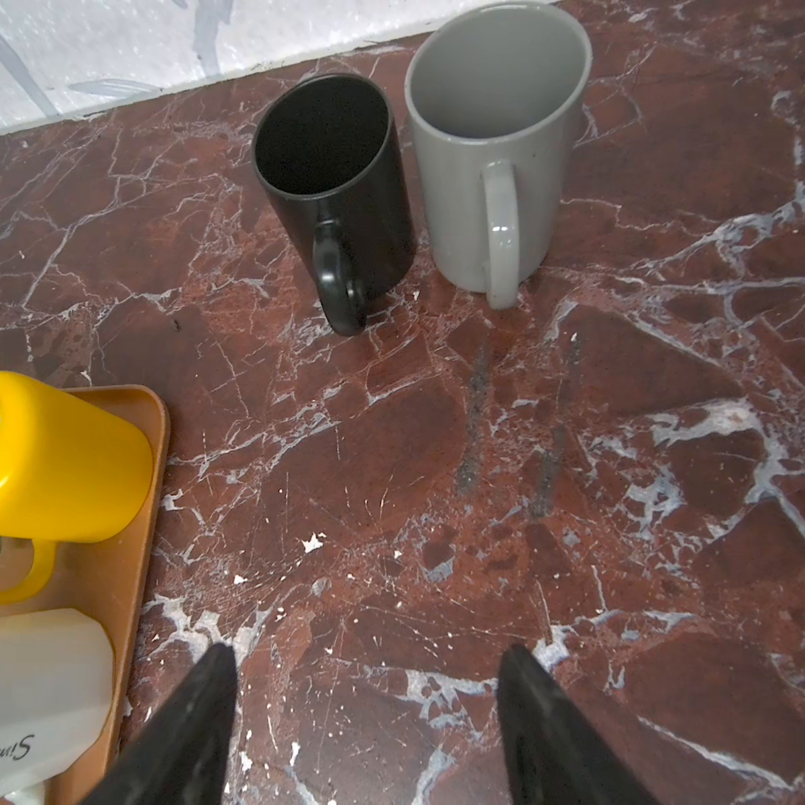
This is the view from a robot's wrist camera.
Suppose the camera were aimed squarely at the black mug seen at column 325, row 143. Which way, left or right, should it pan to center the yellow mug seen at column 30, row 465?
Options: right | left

left

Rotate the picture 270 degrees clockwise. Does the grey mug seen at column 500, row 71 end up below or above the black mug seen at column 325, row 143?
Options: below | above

above

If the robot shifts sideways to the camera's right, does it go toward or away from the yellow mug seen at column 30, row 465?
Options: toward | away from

away from

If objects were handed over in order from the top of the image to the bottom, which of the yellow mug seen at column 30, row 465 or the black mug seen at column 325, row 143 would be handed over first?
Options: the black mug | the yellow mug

the black mug

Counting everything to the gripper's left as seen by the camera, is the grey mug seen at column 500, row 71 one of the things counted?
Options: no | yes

no

